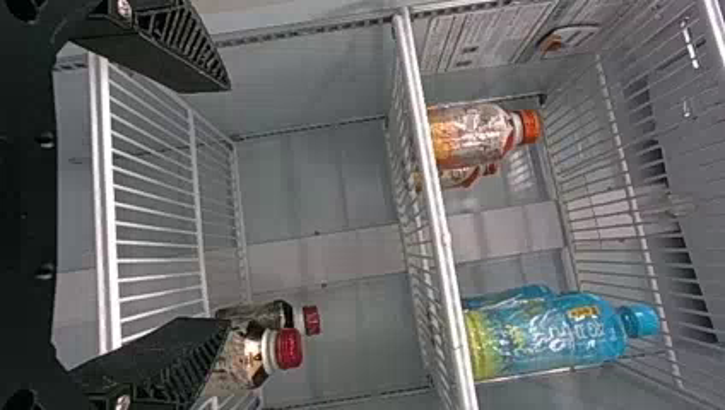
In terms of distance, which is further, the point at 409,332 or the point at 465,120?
the point at 409,332

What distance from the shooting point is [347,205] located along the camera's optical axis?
0.677 metres

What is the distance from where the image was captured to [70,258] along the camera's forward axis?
66.9cm

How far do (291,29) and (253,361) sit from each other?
0.330 m

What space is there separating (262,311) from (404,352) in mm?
284

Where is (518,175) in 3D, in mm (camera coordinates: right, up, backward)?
(278, 52, -684)

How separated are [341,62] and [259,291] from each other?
40.3 centimetres

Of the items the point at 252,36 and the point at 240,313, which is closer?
the point at 252,36

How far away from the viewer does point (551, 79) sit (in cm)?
59.7

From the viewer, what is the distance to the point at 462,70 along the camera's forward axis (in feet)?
1.750

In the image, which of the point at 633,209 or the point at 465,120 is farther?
the point at 633,209

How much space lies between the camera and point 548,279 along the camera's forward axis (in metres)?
0.657

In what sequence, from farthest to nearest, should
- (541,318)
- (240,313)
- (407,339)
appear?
1. (407,339)
2. (240,313)
3. (541,318)

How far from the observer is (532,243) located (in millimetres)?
641

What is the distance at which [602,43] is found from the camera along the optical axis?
0.485m

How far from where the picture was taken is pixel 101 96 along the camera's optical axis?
326 mm

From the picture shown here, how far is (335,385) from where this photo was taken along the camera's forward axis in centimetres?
62.6

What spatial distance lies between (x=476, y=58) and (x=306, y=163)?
0.339 metres

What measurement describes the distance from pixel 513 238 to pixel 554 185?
0.399 feet

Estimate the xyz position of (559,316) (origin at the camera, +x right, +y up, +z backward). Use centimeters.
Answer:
(18.3, -10.9, -35.3)

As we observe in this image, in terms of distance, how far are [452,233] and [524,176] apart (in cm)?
17.7

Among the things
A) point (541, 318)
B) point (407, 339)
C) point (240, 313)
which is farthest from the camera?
point (407, 339)

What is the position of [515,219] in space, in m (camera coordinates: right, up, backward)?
(0.257, -0.028, -0.648)
